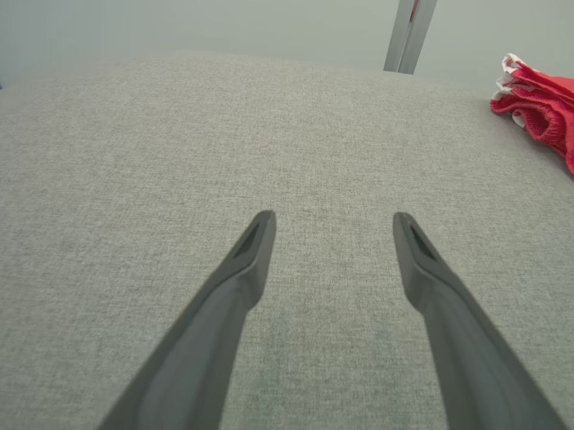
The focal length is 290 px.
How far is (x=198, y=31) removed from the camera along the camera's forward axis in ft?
2.157

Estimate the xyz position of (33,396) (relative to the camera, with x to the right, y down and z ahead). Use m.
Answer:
(-0.105, 0.076, 0.130)

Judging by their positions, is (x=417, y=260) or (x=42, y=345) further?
(x=42, y=345)

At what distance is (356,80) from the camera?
33.2 centimetres

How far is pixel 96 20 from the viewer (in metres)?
0.661

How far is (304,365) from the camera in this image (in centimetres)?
13.5

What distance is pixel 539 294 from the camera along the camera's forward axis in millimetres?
152

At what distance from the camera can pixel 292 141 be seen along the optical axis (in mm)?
235

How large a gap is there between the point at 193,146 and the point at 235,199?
0.067m

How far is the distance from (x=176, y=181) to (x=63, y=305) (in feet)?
0.299

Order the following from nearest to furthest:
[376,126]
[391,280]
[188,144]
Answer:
[391,280]
[188,144]
[376,126]

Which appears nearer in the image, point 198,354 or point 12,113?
point 198,354

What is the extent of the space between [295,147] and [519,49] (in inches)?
28.50

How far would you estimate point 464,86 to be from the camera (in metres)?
0.342

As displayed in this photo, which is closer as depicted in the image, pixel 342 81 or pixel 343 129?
pixel 343 129

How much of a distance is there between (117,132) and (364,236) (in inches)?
8.17

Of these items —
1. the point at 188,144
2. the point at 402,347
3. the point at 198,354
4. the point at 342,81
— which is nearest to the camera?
the point at 198,354

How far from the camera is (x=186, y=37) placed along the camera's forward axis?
0.670 meters

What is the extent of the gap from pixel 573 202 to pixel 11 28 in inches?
42.09

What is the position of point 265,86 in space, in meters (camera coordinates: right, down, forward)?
(-0.022, -0.135, 0.304)

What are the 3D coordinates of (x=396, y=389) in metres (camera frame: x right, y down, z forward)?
(0.050, 0.080, 0.129)

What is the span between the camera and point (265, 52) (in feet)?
2.197

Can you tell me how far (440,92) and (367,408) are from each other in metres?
0.340
